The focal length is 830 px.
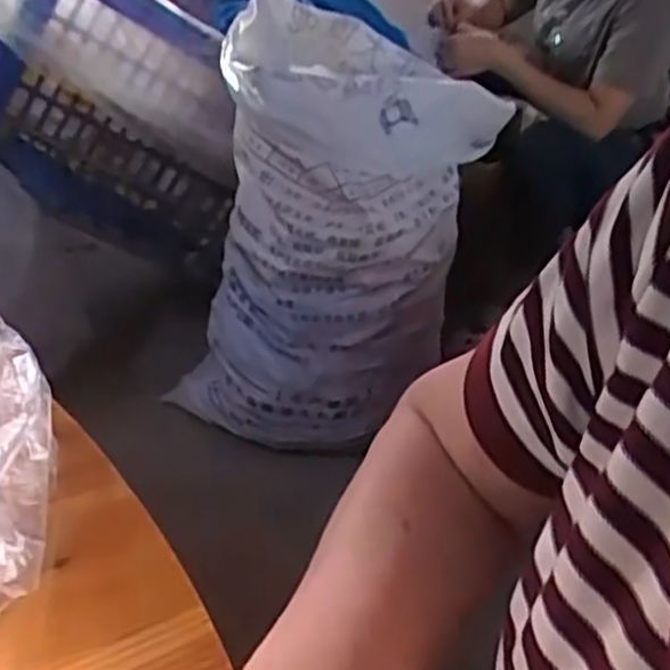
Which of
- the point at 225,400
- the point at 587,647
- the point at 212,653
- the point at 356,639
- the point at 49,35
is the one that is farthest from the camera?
the point at 225,400

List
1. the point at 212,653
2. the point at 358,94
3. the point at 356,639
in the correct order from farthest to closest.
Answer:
the point at 358,94 → the point at 212,653 → the point at 356,639

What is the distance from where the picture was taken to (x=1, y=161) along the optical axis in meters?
1.394

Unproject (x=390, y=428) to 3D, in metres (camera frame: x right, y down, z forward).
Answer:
(0.026, 0.044, 0.388)

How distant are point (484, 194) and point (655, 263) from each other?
1.357 metres

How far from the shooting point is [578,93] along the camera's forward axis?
60.04 inches

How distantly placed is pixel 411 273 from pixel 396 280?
26mm

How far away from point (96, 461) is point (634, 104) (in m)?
1.459

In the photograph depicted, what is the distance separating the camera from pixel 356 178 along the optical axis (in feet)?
3.752

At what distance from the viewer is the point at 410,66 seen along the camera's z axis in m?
1.306

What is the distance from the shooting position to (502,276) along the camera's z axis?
5.243 feet

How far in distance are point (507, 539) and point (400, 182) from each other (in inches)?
34.18

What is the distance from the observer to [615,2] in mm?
1485

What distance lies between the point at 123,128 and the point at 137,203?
134 mm

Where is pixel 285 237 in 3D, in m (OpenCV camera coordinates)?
(-0.070, -0.139, 1.190)

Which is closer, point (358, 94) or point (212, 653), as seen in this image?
point (212, 653)

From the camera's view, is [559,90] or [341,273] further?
[559,90]

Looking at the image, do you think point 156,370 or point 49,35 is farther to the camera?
point 156,370

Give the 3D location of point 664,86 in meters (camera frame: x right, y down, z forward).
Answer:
(0.633, -0.477, 1.606)

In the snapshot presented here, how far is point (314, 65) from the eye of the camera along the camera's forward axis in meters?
1.264

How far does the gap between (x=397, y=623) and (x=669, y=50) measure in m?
1.551

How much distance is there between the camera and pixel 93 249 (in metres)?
1.502

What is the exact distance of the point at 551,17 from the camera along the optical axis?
160.3cm
